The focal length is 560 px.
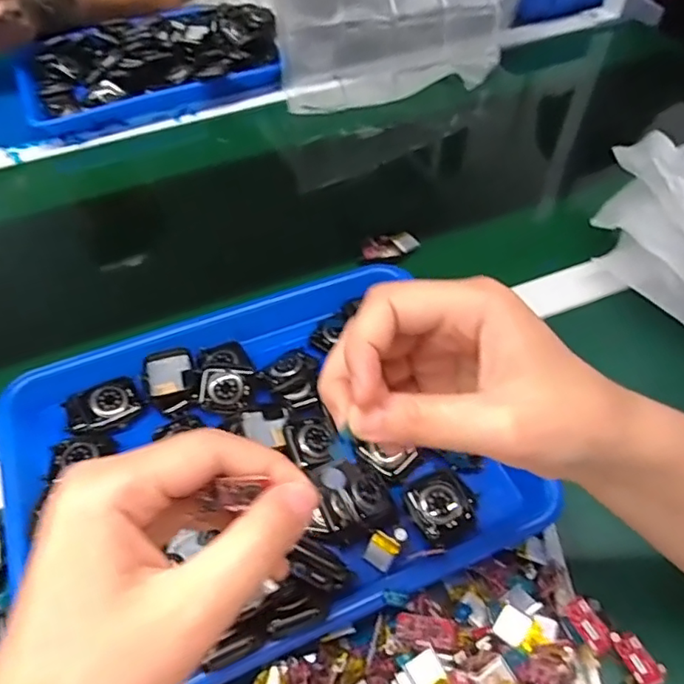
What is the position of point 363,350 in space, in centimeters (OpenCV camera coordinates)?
(0.7, 0.3, 20.3)

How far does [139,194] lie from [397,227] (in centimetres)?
135.2

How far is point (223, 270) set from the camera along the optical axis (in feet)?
3.857

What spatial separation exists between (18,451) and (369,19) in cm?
61.0

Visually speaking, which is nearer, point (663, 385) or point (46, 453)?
point (46, 453)

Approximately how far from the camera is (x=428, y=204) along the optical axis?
88.58 inches

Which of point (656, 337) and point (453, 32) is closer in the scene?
point (656, 337)

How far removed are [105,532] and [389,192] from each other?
220.2cm

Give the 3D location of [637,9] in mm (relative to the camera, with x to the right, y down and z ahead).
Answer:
(394, -445, 774)

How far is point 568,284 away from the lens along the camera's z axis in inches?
19.76

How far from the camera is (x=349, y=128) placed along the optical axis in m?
0.791

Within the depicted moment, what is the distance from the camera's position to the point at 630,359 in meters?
0.478

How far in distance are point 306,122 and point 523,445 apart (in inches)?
27.11

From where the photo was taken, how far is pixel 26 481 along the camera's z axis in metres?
0.363

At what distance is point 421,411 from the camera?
0.204 m

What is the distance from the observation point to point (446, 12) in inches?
27.64

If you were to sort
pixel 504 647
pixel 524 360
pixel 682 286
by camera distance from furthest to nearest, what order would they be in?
pixel 682 286
pixel 504 647
pixel 524 360

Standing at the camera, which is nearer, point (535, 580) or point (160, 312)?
point (535, 580)

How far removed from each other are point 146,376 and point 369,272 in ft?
0.641

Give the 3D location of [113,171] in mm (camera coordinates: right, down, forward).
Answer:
(-401, -298, 979)

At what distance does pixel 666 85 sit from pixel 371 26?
0.654 meters

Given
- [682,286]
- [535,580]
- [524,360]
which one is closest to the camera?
[524,360]

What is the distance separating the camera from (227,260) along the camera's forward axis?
117.5 centimetres
